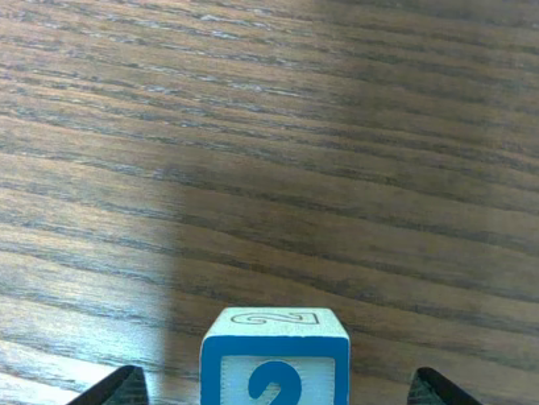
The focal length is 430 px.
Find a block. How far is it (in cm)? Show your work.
Pixel: (274, 351)
Endpoints: (200, 391), (348, 391)
Apparent span = 348 − 200 = 148 px
True span ≈ 2.9 cm
Depth = focal length × true span / apparent span = 430 × 2.9 / 148 = 8.4 cm
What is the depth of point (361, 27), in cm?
11.4
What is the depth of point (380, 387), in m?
0.115
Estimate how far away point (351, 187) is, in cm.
11.5
